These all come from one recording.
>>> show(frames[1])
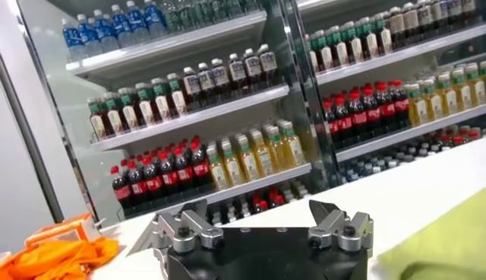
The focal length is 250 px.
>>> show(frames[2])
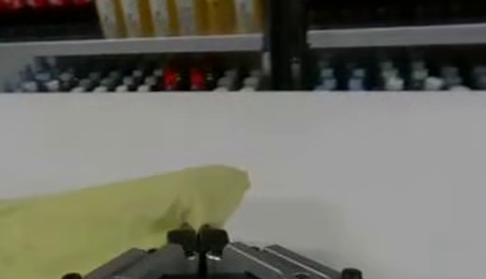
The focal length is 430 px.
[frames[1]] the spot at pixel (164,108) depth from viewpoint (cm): 107
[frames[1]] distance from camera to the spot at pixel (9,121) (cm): 154
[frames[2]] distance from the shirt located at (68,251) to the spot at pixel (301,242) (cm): 18
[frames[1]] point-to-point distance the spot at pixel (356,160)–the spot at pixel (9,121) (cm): 207
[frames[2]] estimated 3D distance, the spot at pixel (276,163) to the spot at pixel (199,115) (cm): 14
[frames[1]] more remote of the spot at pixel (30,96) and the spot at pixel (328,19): spot at pixel (30,96)
